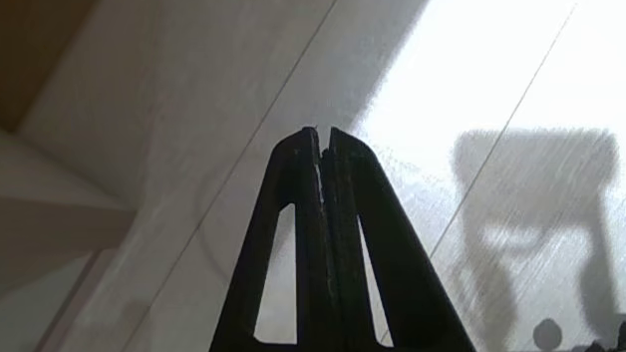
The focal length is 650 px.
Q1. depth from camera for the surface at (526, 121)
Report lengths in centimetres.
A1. About 62.3 centimetres.

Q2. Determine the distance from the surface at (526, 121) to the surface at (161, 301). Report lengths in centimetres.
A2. About 38.1 centimetres.

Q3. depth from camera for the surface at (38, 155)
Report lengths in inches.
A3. About 22.0 inches.

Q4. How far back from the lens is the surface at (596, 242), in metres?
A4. About 0.620 metres.

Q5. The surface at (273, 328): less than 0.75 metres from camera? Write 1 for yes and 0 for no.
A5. 1

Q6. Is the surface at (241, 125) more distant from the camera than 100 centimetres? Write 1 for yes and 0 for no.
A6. 0

